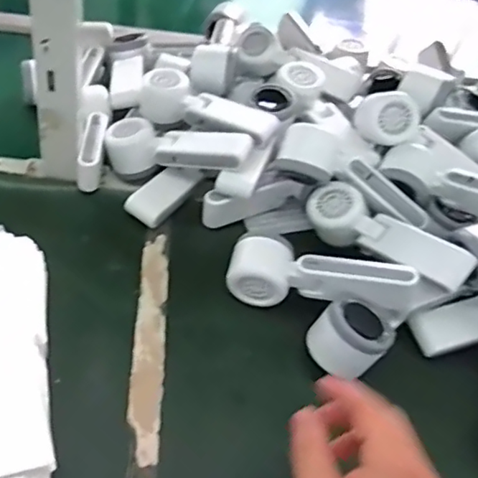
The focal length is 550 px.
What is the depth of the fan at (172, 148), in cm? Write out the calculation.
Edge pixels: (104, 146), (252, 146)
Physical size: about 16.6 cm
Size in the image = 252 - 104 = 148 px
Depth = focal length * physical size / size in the image = 550 * 16.6 / 148 = 61.7 cm
